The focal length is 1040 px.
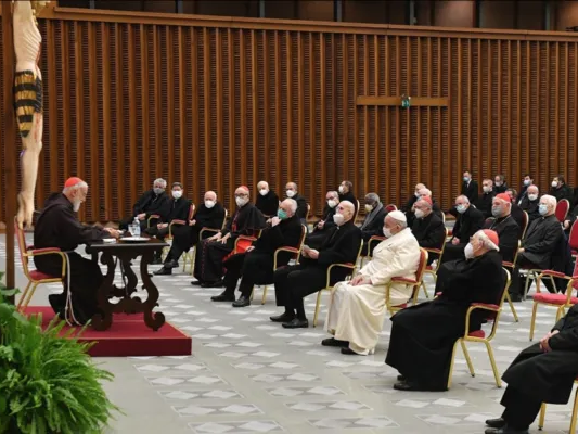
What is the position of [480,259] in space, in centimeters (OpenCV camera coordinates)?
(130, 29, 709)

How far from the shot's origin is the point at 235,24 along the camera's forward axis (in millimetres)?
20331

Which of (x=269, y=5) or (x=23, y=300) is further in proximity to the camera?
(x=269, y=5)

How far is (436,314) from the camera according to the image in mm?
6947

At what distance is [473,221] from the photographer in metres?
12.1

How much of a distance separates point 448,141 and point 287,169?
377 centimetres

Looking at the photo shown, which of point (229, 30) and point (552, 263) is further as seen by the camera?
point (229, 30)

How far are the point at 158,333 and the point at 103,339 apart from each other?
1.63 feet

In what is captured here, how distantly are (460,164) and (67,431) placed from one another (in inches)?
731

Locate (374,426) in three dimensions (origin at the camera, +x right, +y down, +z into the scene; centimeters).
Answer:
(49, 119, 594)

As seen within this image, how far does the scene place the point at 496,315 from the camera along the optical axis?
23.3ft

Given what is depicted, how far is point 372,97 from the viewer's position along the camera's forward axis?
21.6 m

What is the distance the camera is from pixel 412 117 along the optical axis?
22.0m

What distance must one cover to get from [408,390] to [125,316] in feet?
10.3

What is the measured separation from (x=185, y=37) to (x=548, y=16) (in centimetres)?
910

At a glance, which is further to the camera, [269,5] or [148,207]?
[269,5]

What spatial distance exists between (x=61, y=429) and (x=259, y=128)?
53.5 feet

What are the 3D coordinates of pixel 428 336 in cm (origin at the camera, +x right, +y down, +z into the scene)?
(93, 79, 692)

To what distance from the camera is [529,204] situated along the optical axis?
57.7 feet

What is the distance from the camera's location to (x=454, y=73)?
22.3 meters

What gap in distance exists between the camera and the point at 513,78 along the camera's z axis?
22815mm

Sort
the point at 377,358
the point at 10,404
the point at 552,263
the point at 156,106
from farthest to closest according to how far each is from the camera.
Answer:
the point at 156,106 > the point at 552,263 > the point at 377,358 > the point at 10,404

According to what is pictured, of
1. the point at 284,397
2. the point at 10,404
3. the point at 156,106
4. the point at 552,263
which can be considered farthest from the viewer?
the point at 156,106
